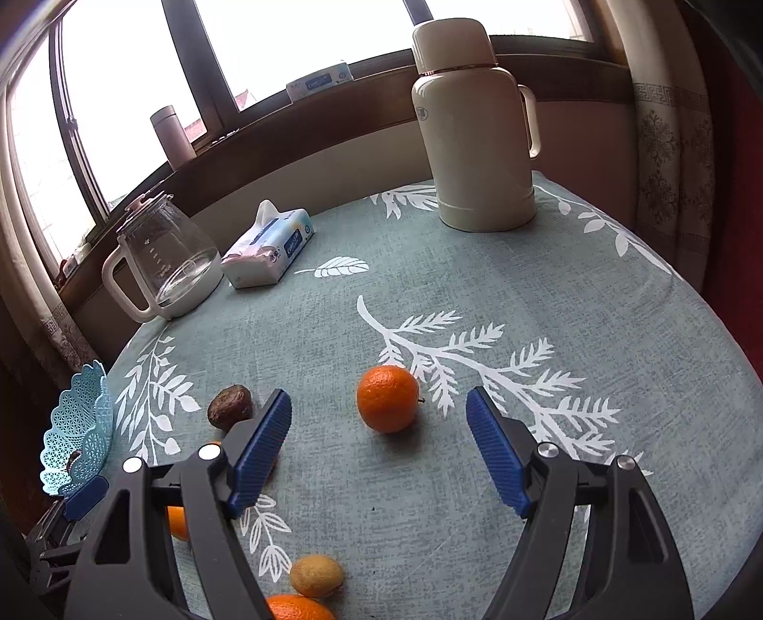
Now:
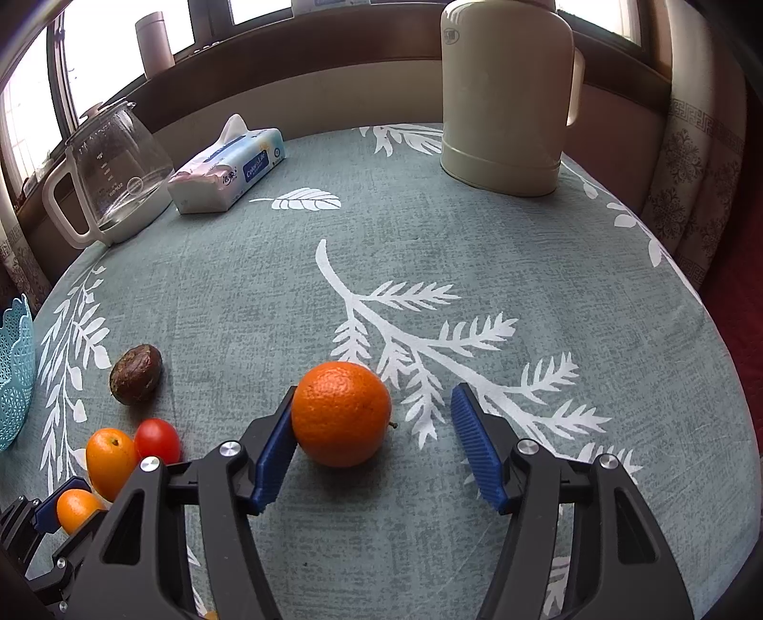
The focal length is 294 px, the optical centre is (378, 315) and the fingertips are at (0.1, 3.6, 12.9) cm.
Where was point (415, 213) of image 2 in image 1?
[423, 264]
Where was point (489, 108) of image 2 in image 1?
[463, 166]
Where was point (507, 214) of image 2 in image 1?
[492, 249]
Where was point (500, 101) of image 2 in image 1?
[470, 159]
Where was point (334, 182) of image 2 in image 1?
[359, 250]
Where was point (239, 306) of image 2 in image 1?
[307, 350]
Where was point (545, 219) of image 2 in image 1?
[523, 245]
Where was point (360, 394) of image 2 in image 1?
[397, 378]
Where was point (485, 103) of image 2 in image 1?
[459, 164]
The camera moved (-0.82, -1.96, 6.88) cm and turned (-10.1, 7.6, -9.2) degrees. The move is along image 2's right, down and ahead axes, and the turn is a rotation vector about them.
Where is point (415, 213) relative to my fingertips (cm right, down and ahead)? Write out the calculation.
Match in image 1: (423, 264)
Lens distortion: too large to triangulate
Depth ~ 20.3 cm
Right of the camera ~ 2.7 cm
Down from the camera ~ -7.3 cm
From the fingertips = (right, down, depth) - fingertips = (2.7, -7.3, 20.3) - (0.1, 3.6, 12.9) = (2.6, -10.9, 7.4) cm
If I closed now, would that point be between the fingertips? no
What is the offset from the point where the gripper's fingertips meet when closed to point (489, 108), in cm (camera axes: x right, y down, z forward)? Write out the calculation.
Match in image 1: (463, 166)
Lens distortion: too large to triangulate
Depth ~ 18.2 cm
Right of the camera ~ 8.9 cm
Down from the camera ~ -16.8 cm
From the fingertips = (right, down, depth) - fingertips = (8.9, -16.8, 18.2) - (0.1, 3.6, 12.9) = (8.8, -20.4, 5.3) cm
If I closed now, would that point be between the fingertips? no
